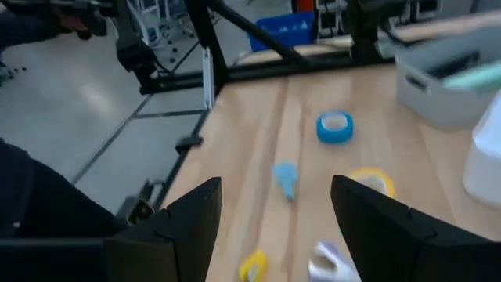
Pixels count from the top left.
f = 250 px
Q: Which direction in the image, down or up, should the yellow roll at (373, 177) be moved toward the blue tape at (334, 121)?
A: up
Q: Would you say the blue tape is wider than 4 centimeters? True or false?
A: true
